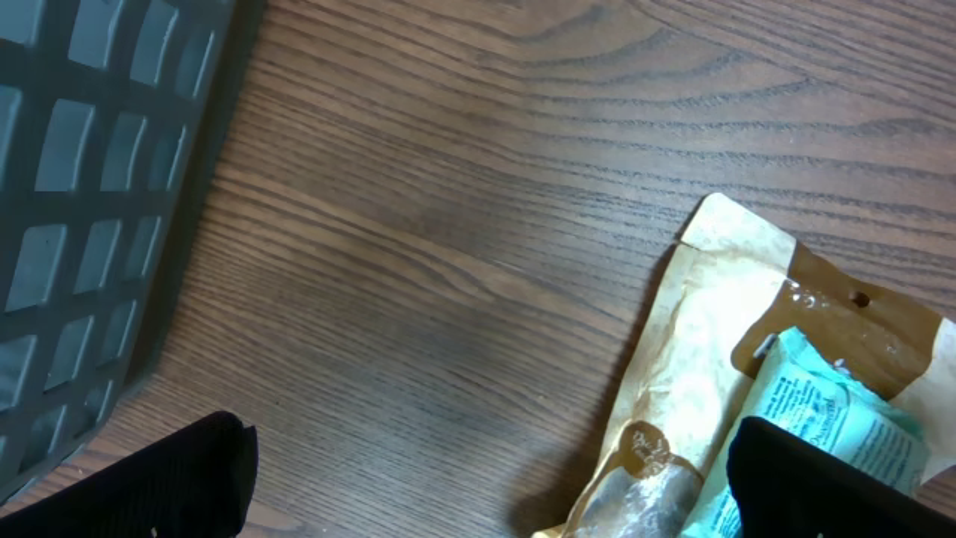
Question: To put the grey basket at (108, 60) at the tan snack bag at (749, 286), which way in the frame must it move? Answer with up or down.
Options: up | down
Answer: down

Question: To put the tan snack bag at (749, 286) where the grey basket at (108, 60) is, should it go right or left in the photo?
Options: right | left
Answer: left

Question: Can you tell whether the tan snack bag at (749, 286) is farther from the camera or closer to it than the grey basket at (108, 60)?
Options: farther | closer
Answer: farther

